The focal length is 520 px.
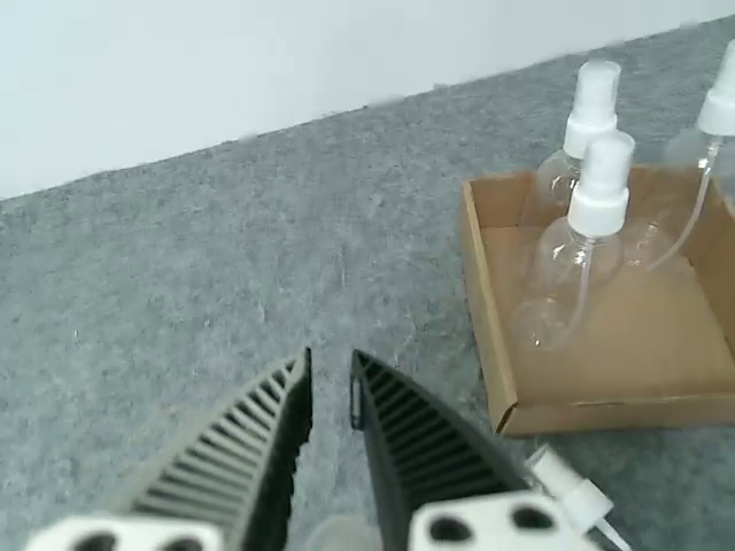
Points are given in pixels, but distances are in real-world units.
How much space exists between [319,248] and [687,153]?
0.22 meters

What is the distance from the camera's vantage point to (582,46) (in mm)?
439

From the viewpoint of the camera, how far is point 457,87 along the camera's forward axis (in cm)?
41.9

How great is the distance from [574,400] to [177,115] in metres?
0.34

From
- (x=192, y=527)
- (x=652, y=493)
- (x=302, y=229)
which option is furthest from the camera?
(x=302, y=229)

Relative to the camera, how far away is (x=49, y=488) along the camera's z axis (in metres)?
0.28

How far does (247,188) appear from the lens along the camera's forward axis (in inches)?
14.96

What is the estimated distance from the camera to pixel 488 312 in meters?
0.26

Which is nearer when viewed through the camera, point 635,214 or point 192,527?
point 192,527

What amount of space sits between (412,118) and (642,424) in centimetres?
26.5

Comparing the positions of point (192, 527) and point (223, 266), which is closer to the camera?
point (192, 527)

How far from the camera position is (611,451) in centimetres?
26.4

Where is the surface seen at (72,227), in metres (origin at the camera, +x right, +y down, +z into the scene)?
(-0.213, -0.038, 0.377)

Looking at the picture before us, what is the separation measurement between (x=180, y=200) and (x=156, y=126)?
7.1 cm

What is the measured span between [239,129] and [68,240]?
0.502 ft

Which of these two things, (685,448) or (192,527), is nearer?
(192,527)

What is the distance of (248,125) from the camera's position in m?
0.42

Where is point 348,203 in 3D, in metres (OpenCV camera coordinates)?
(-0.013, -0.054, 0.363)

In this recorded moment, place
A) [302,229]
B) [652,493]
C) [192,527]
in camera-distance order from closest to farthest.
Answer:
[192,527] < [652,493] < [302,229]

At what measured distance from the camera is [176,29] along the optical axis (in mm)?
357

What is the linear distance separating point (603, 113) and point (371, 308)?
0.16 metres

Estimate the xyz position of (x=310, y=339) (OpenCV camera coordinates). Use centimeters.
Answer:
(-3.3, 3.5, 30.8)

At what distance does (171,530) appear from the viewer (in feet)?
0.23
